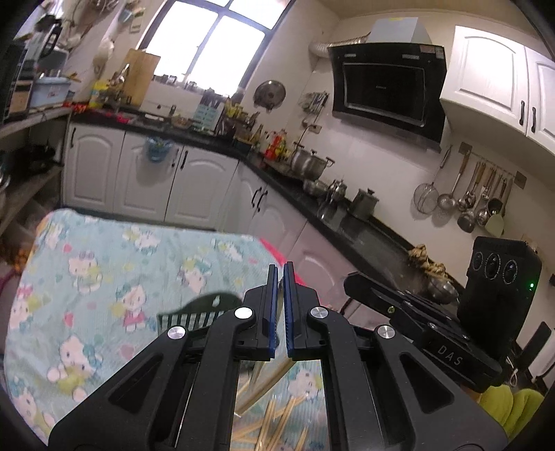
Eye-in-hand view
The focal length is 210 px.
estimated depth of the tablecloth seen at (104, 264): 35.9 cm.
spatial distance the surface at (309, 127) to the tablecloth seen at (104, 264): 177.7 cm.
more distant: the surface at (156, 151) or the dark green utensil basket seen at (194, 312): The surface at (156, 151).
the surface at (203, 218) z distance from camera: 154.7 cm.
straight-line distance the surface at (156, 151) to the dark green utensil basket seen at (194, 312): 110.6 cm.
more distant: the surface at (375, 166) or the surface at (448, 207): The surface at (375, 166).
distance camera to the surface at (309, 127): 172.9 cm.
